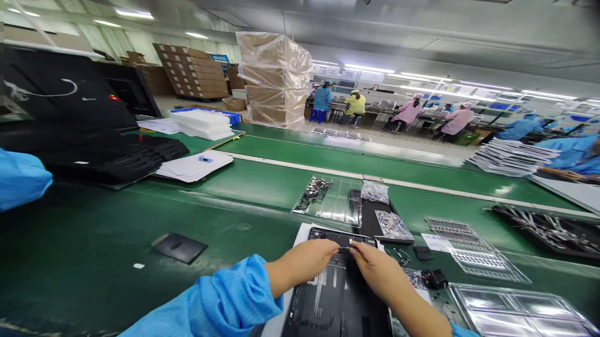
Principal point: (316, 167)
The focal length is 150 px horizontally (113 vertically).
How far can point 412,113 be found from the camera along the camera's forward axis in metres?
3.692

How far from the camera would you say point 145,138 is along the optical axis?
88.2cm

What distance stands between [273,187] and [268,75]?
1.052m

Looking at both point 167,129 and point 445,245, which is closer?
point 445,245

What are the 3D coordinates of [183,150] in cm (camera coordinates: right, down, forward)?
(-60.7, -10.3, 66.3)

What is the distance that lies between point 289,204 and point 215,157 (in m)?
0.461

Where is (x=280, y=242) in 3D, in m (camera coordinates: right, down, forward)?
(-0.097, 0.268, 0.392)

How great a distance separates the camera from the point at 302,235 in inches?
13.97

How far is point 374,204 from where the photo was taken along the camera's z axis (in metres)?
0.553

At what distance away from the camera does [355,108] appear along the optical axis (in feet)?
11.906

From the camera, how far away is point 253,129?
1367 mm

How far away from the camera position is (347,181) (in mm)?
650

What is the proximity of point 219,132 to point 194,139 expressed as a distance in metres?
0.141

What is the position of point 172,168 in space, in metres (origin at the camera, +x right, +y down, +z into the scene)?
(-0.574, 0.008, 0.577)

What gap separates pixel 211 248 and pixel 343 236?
326mm

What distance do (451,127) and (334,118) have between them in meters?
3.195

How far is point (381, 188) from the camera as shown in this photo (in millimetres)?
633

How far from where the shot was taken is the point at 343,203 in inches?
20.84

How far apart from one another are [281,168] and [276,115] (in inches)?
32.16
